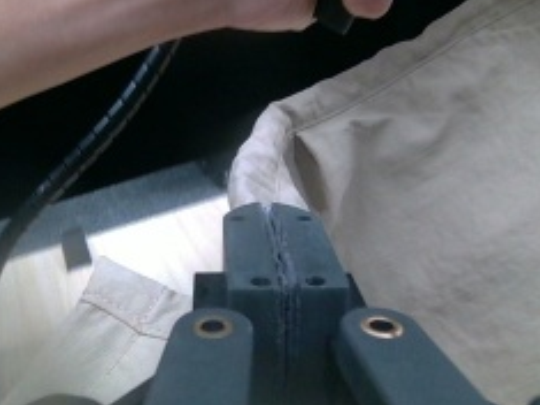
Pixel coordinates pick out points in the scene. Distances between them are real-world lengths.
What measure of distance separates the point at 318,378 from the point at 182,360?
0.097 feet

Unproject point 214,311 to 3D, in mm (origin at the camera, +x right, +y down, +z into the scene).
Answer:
(-8, 16, 73)

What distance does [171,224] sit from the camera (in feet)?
1.422

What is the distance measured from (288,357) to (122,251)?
1.132 feet

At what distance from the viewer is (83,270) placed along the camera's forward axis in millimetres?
384

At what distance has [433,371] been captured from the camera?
0.063 m

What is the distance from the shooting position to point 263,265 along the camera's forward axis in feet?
0.284

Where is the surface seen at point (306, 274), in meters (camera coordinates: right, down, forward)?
(0.006, 0.012, 0.084)

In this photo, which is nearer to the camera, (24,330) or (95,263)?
(24,330)

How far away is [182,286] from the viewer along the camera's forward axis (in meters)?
0.371

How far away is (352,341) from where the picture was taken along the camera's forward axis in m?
0.069

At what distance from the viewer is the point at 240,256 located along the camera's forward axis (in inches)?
3.49

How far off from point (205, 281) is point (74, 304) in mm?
303

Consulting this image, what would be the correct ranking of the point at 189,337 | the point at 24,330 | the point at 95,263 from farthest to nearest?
the point at 95,263
the point at 24,330
the point at 189,337

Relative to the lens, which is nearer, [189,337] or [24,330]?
[189,337]

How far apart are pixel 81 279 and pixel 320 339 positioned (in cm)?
33.5

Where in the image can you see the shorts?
[481,192]

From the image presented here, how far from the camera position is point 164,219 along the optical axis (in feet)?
1.435
